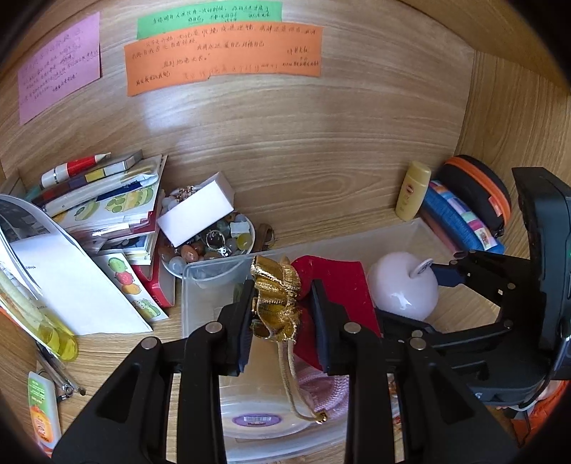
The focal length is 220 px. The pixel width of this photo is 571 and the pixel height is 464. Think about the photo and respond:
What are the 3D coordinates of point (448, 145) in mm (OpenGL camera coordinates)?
(314, 165, -314)

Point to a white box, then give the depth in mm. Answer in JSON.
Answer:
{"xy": [196, 208], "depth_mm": 186}

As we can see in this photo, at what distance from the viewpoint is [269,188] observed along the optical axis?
0.278 meters

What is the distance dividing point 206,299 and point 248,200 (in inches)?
5.32

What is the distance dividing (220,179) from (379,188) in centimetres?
25.7

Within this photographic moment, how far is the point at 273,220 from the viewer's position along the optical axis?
311 mm

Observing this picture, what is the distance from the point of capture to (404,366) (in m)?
0.061

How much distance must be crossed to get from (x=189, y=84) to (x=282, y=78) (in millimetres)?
97

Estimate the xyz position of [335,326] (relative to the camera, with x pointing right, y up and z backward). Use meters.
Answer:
(0.020, -0.038, -0.080)

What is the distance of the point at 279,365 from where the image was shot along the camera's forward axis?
0.103 m

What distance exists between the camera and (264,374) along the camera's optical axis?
0.096 meters

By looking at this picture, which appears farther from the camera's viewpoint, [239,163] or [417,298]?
[239,163]

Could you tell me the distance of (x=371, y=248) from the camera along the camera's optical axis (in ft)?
0.737

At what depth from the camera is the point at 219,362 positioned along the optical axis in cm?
6.5

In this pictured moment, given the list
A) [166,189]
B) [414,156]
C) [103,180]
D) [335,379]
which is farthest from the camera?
[414,156]

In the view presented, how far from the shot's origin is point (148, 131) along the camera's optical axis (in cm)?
18.4

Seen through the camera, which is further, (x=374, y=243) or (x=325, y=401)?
(x=374, y=243)

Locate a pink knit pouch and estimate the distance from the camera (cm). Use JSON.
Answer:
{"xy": [328, 387], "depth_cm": 11.8}

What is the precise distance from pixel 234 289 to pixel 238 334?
0.130 m
